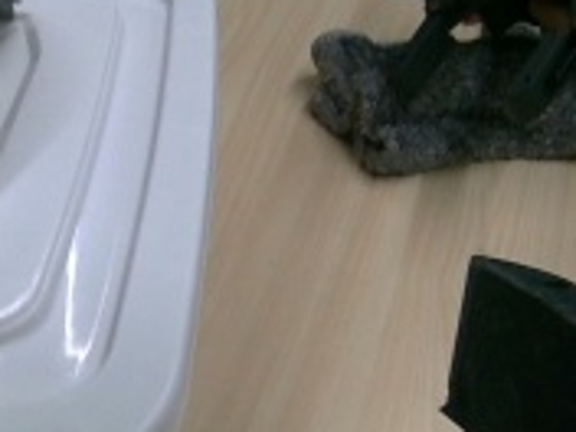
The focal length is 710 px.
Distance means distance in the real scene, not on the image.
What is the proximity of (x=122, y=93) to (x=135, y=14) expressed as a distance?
54 mm

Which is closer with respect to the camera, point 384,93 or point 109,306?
point 109,306

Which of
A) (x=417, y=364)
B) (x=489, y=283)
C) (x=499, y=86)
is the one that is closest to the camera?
(x=489, y=283)

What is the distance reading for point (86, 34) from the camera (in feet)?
0.821

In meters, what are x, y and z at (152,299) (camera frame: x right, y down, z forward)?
(-0.032, 0.020, 0.167)

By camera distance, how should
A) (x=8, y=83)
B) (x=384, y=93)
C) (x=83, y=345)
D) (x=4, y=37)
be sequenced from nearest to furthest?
1. (x=83, y=345)
2. (x=8, y=83)
3. (x=4, y=37)
4. (x=384, y=93)

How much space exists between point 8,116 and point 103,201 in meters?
0.045

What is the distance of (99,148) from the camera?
0.693 feet

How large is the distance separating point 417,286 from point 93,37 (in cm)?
20.8

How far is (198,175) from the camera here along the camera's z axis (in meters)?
0.202

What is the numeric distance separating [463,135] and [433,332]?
138 millimetres

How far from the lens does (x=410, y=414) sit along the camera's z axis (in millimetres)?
319

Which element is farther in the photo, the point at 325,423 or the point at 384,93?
the point at 384,93

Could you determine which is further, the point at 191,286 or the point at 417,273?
the point at 417,273

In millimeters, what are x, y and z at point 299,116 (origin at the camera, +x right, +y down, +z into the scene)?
(5, -63, 464)

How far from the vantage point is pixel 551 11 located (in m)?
0.436

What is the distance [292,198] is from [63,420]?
27.7 cm

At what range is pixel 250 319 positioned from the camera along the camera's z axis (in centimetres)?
33.9

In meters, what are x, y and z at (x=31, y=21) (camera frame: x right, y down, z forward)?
(-0.093, -0.072, 0.250)

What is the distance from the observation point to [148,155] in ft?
0.696

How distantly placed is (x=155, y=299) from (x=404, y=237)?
0.250m

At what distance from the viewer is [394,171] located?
0.427 metres

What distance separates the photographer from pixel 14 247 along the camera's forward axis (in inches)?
6.71
